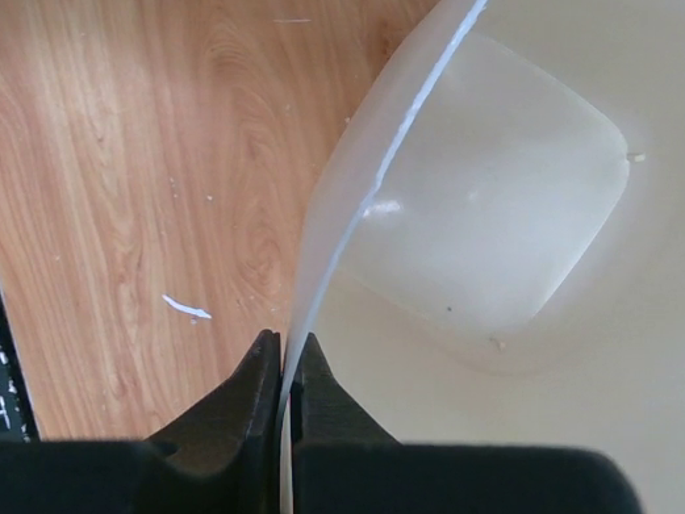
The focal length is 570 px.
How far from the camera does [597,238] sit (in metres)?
0.319

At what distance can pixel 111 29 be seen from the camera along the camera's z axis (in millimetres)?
338

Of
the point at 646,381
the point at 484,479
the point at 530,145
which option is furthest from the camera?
the point at 530,145

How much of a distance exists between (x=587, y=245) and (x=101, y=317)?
11.69 inches

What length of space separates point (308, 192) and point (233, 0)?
127 mm

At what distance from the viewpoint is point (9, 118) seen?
1.087 ft

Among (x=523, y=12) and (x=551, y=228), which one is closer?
(x=523, y=12)

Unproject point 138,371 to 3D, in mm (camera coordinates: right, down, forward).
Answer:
(-134, 75, 364)

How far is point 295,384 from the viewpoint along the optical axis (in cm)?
10.3

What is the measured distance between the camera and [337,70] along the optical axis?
36.8cm

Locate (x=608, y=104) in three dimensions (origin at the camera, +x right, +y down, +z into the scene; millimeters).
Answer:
(135, -78, 297)

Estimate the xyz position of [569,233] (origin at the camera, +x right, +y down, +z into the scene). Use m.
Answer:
(0.127, -0.013, 0.324)

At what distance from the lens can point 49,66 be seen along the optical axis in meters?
0.333

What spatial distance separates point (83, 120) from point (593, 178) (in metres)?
0.299

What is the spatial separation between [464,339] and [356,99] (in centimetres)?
16.8

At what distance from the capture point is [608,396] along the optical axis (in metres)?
0.270

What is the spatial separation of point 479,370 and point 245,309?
0.154 m

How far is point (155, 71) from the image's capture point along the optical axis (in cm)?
34.6

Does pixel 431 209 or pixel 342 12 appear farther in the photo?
pixel 342 12

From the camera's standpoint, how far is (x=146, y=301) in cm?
36.0

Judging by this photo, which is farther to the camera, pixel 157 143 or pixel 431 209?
pixel 157 143

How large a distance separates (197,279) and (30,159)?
0.410ft

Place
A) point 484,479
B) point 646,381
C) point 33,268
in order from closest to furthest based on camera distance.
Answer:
point 484,479 < point 646,381 < point 33,268
